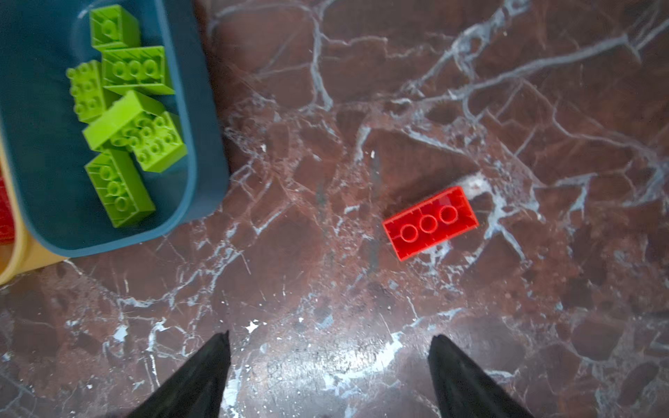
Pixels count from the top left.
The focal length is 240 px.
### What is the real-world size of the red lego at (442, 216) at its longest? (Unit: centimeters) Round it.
about 6 centimeters

